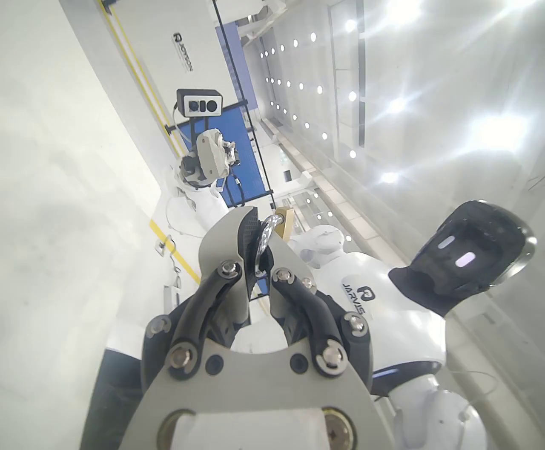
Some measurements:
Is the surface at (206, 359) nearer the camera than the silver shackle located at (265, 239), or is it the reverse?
the surface at (206, 359)
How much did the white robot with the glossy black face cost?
Can't tell from the photo.
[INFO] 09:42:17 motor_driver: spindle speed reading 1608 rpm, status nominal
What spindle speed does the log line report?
The log line reports a spindle speed of 1608 rpm.
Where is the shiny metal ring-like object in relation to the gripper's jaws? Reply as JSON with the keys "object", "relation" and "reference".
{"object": "shiny metal ring-like object", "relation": "between", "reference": "gripper jaws"}
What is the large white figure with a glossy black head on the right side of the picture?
A humanoid robot.
